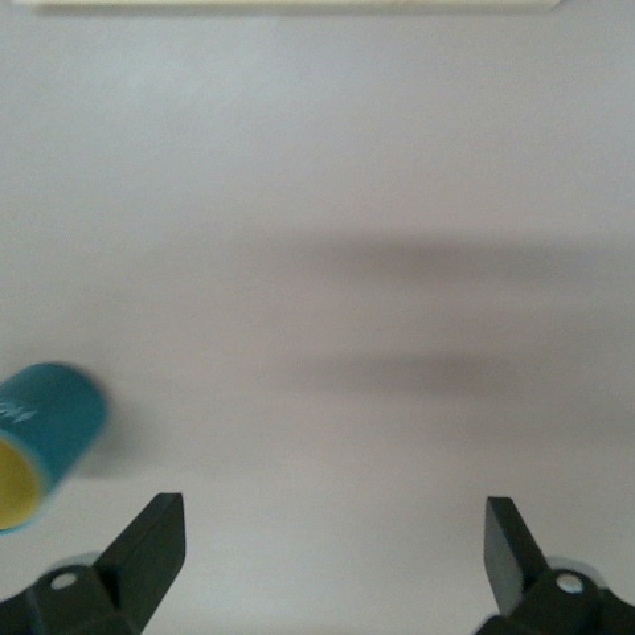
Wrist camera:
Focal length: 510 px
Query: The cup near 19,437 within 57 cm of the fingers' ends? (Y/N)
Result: Y
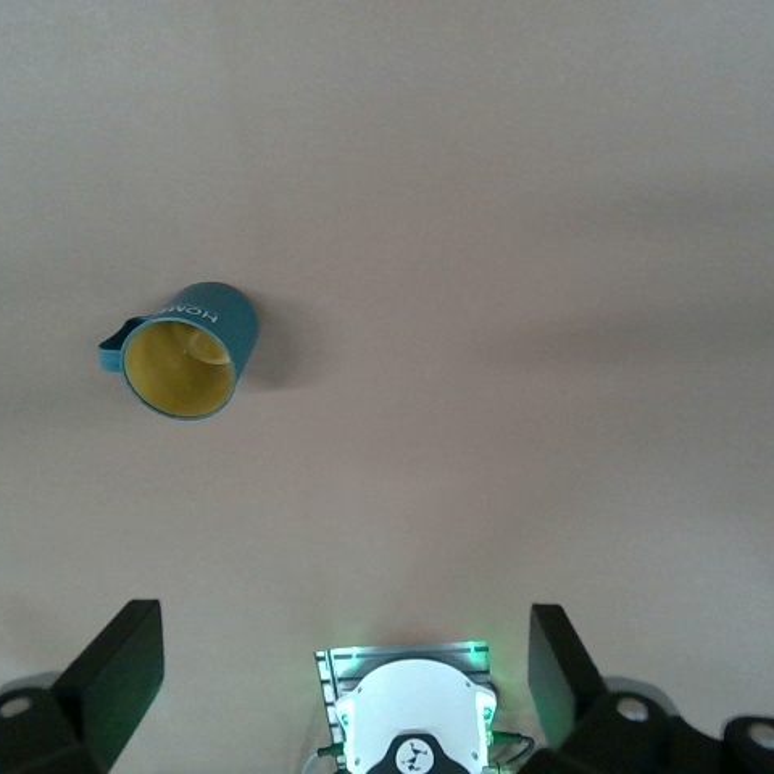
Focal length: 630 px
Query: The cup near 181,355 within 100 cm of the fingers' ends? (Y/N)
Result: Y
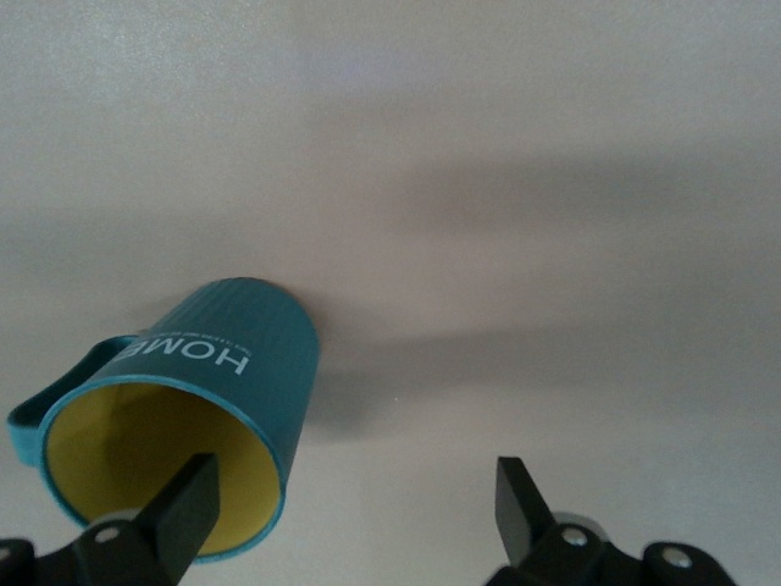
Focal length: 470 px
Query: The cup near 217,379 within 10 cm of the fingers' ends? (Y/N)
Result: Y
